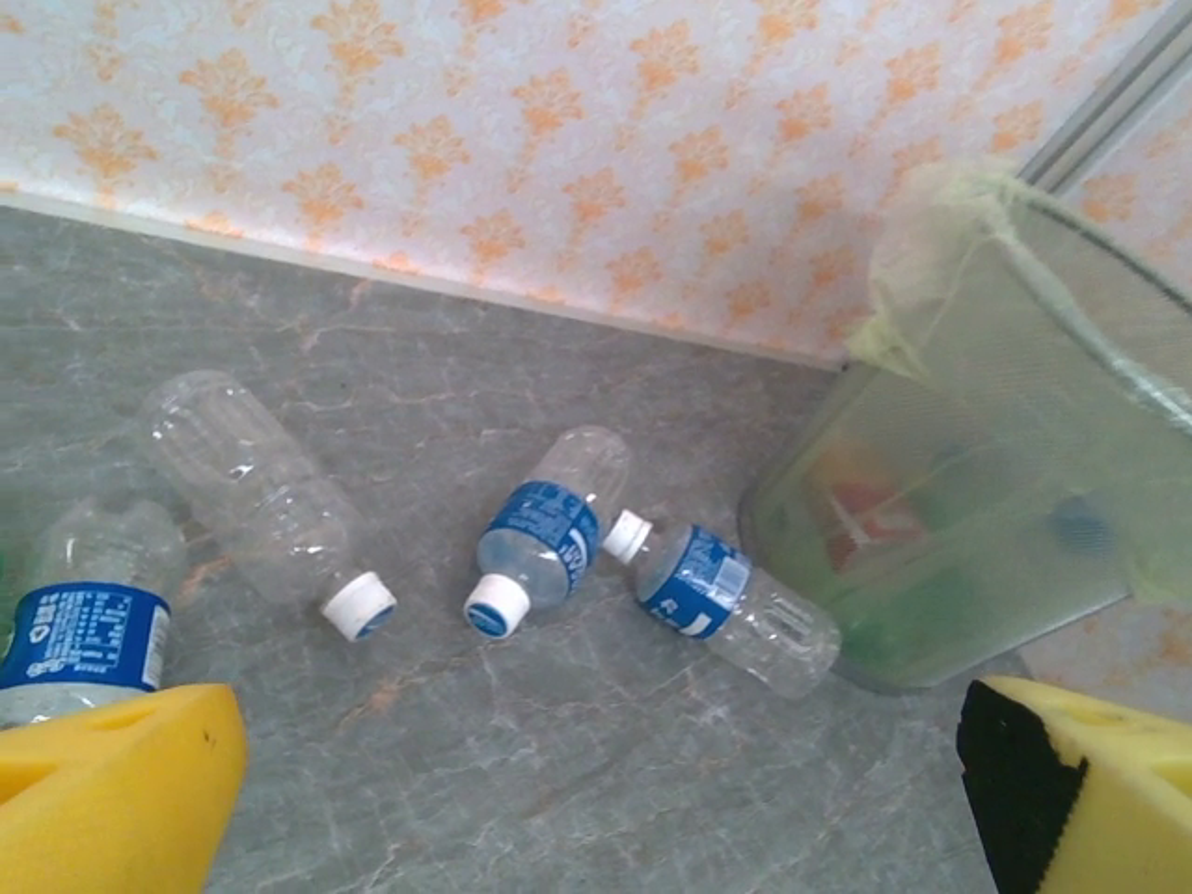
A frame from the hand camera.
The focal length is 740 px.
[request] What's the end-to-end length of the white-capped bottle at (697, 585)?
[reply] Around 6.2in.
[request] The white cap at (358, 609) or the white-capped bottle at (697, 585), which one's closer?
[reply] The white cap.
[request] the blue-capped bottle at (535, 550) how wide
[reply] Around 2.4in.
